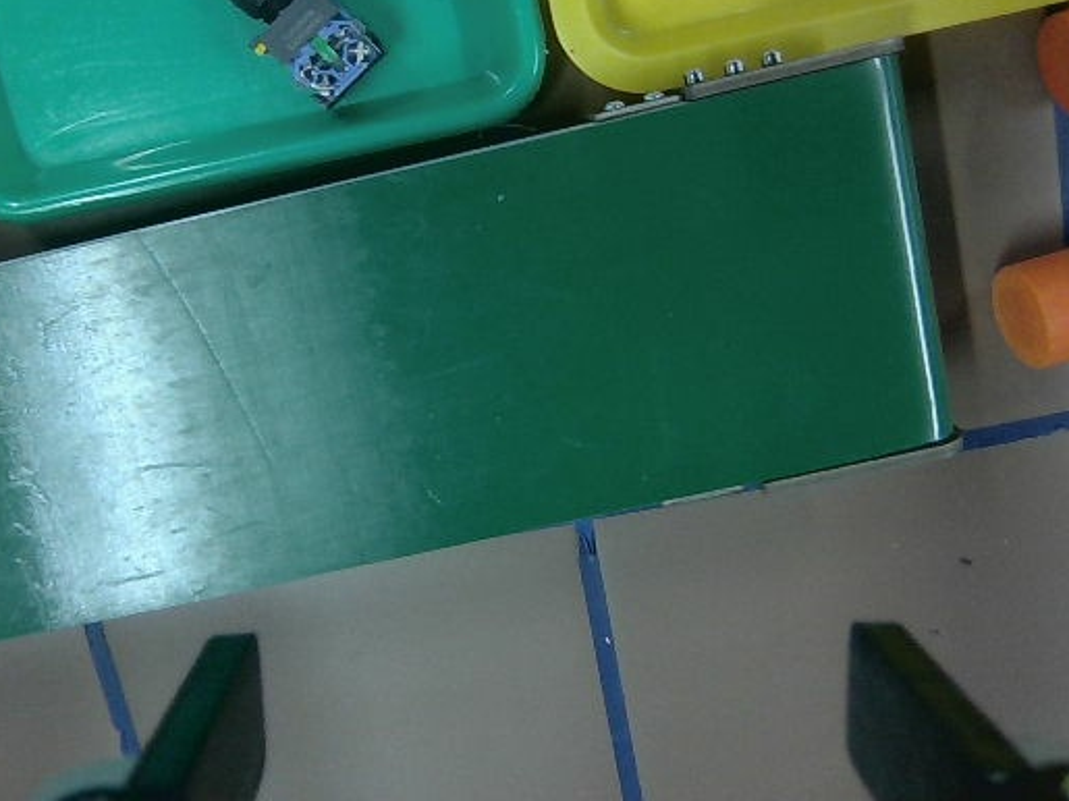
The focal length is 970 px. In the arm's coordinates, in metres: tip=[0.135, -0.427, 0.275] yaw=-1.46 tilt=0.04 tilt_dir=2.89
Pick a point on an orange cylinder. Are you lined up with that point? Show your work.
Orange cylinder: at (1065, 304)
Going straight down, the gripper lands at: (517, 374)
Error right in the image: about 0.228 m
Error up in the image: about 0.016 m
Image right, in the arm's axes = (cos(yaw), sin(yaw)) = (cos(-1.46), sin(-1.46)) = (0.111, -0.994)
Image up, in the arm's axes = (-sin(yaw), cos(yaw)) = (0.994, 0.111)
Move = error right * image right + error up * image up = 0.228 * (0.111, -0.994) + 0.016 * (0.994, 0.111) = (0.041, -0.225) m
Goal = tip + move = (0.135, -0.427) + (0.041, -0.225) = (0.176, -0.652) m
Length of the move = sqrt(0.041^2 + (-0.225)^2) = 0.229 m
Lined up (within 0.02 m)? 0.229 >= 0.02, so no
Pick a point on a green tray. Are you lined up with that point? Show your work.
Green tray: at (92, 75)
Going straight down, the gripper lands at: (517, 374)
Error right in the image: about -0.179 m
Error up in the image: about 0.121 m
Image right, in the arm's axes = (cos(yaw), sin(yaw)) = (cos(-1.46), sin(-1.46)) = (0.111, -0.994)
Image up, in the arm's axes = (-sin(yaw), cos(yaw)) = (0.994, 0.111)
Move = error right * image right + error up * image up = -0.179 * (0.111, -0.994) + 0.121 * (0.994, 0.111) = (0.100, 0.191) m
Goal = tip + move = (0.135, -0.427) + (0.100, 0.191) = (0.235, -0.236) m
Length of the move = sqrt(0.100^2 + 0.191^2) = 0.216 m
Lined up (within 0.02 m)? 0.216 >= 0.02, so no
